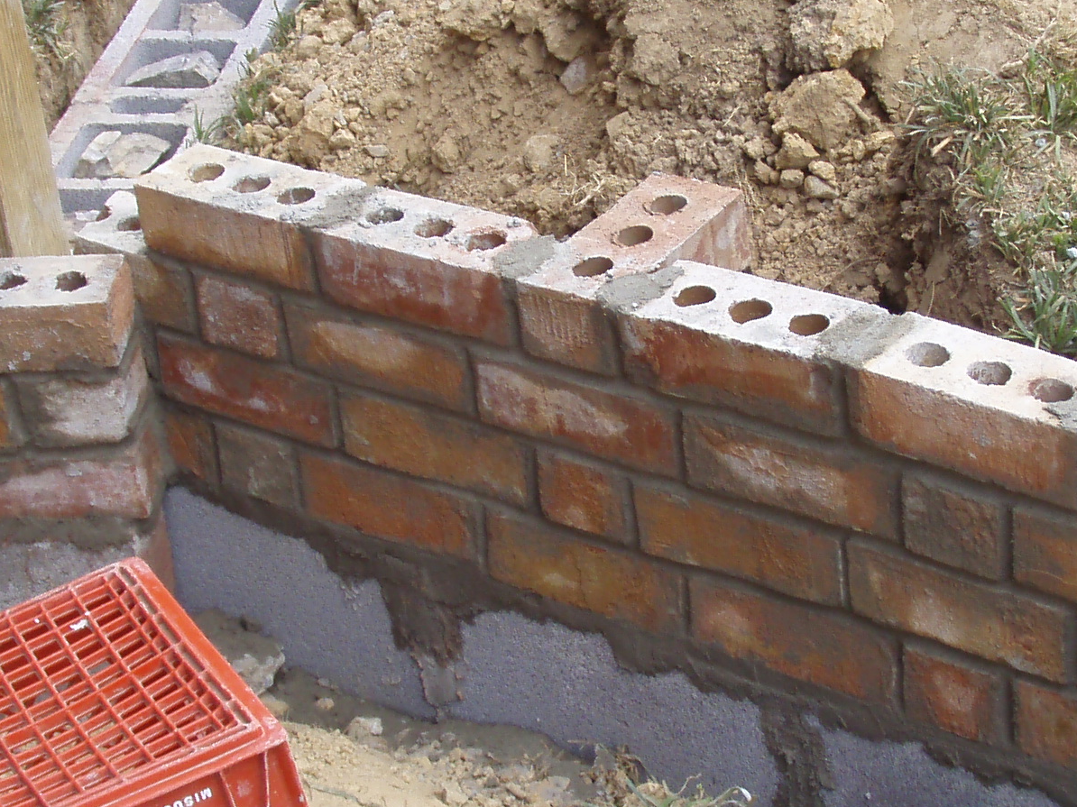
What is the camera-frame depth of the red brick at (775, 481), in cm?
323.4
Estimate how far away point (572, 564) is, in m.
3.59
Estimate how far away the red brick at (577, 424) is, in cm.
342.0
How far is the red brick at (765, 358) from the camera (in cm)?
319.5
